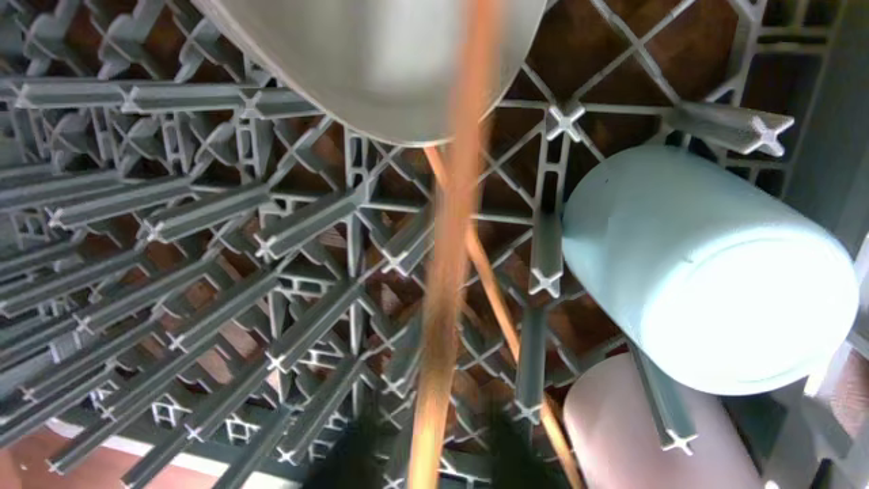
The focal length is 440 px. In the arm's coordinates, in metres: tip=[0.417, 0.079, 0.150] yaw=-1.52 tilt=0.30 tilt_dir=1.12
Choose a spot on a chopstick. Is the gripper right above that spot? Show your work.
Chopstick: pixel (441, 313)
Going straight down, the gripper lands at: (436, 387)
Gap right in the picture ≈ 0.000 m
Gap up in the picture ≈ 0.018 m
Picture right, in the arm's axes = (cos(yaw), sin(yaw)) = (cos(-1.52), sin(-1.52)) = (0.051, -0.999)
Picture up, in the arm's axes = (-sin(yaw), cos(yaw)) = (0.999, 0.051)
Move = gap right · picture right + gap up · picture up = 0.000 · (0.051, -0.999) + 0.018 · (0.999, 0.051) = (0.018, 0.001) m
Goal = tip + move = (0.417, 0.079) + (0.018, 0.001) = (0.435, 0.080) m
Distance to move = √(0.018² + 0.001²) = 0.018 m
Lined up (within 0.02 m)? 0.018 < 0.02, so yes
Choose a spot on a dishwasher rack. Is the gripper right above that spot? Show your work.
Dishwasher rack: pixel (204, 204)
Going straight down, the gripper lands at: (436, 387)
Gap right in the picture ≈ -0.134 m
Gap up in the picture ≈ 0.015 m
Picture right, in the arm's axes = (cos(yaw), sin(yaw)) = (cos(-1.52), sin(-1.52)) = (0.051, -0.999)
Picture up, in the arm's axes = (-sin(yaw), cos(yaw)) = (0.999, 0.051)
Move = gap right · picture right + gap up · picture up = -0.134 · (0.051, -0.999) + 0.015 · (0.999, 0.051) = (0.008, 0.135) m
Goal = tip + move = (0.417, 0.079) + (0.008, 0.135) = (0.425, 0.214) m
Distance to move = √(0.008² + 0.135²) = 0.135 m
Lined up (within 0.02 m)? 0.135 ≥ 0.02, so no
